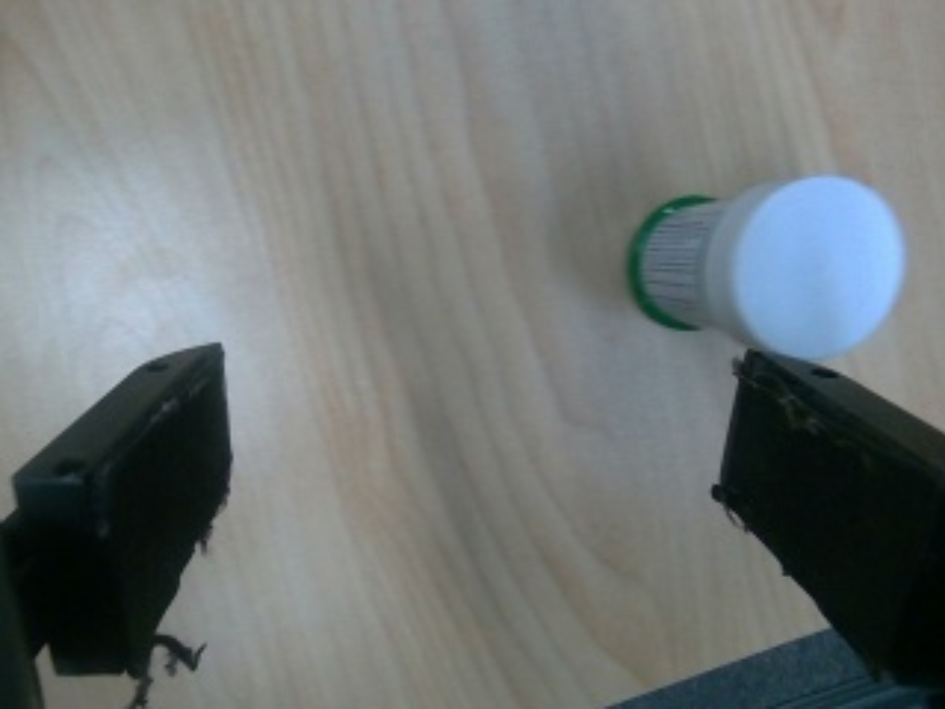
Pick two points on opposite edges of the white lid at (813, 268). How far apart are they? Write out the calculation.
Physical size ~ 4.2 cm
Opposite edges: (707, 268), (902, 268)
Size in pixels = 902 - 707 = 195 px
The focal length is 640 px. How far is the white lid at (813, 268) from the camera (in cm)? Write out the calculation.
Distance from the camera = focal length * physical size / size in pixels = 640 * 4.2 / 195 = 13.8 cm
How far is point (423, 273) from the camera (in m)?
0.184
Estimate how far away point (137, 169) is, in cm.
17.1
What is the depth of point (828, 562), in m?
0.077
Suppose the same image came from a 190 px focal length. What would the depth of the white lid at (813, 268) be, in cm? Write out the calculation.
Distance from the camera = focal length * physical size / size in pixels = 190 * 4.2 / 195 = 4.1 cm
